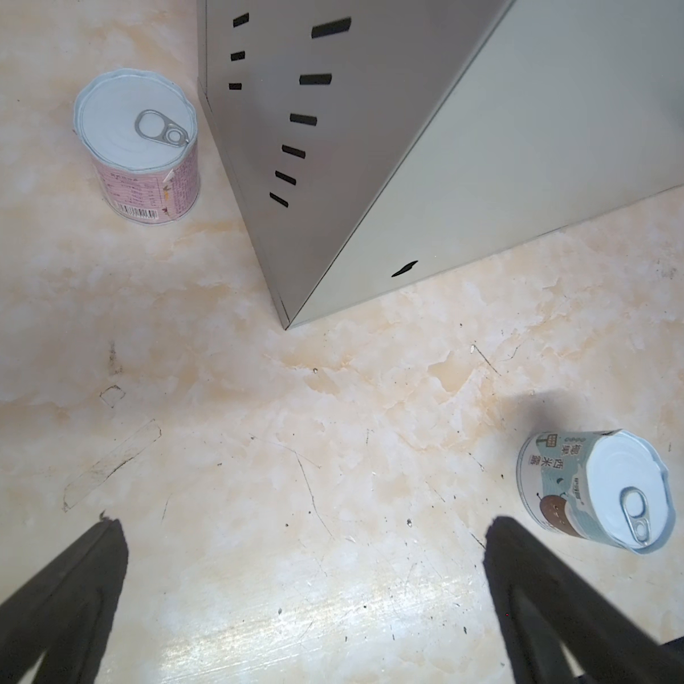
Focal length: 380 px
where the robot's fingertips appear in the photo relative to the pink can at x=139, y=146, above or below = below
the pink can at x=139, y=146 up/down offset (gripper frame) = up 7.4 centimetres
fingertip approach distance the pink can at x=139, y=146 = 20.5 centimetres
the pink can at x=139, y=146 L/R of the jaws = left
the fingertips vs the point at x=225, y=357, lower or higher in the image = lower
